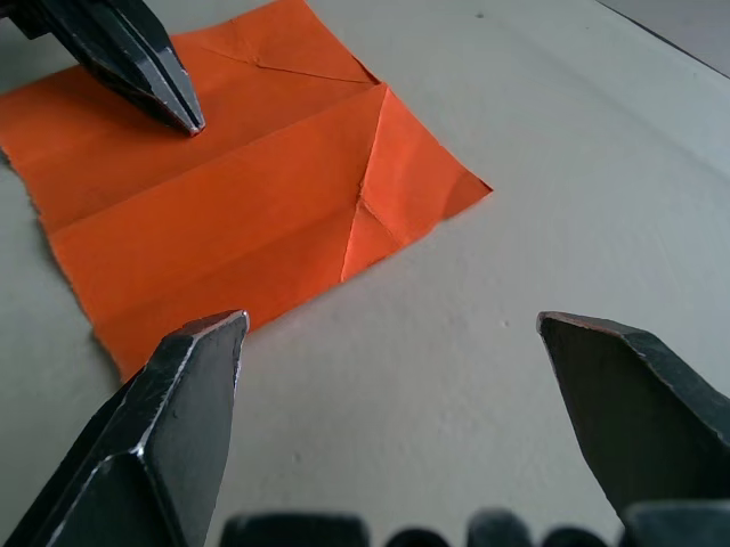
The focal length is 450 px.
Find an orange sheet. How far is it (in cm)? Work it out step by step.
Position in the image: (313, 176)
Opposite edges: (53, 250), (384, 84)
Apparent span = √((384 - 53)² + (250 - 84)²) = 370 px
Real span ≈ 14.1 cm
Distance from the camera = focal length × real span / apparent span = 450 × 14.1 / 370 = 17.1 cm
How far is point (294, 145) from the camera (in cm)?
17.5
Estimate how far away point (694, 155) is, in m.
0.178
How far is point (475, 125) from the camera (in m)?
0.180
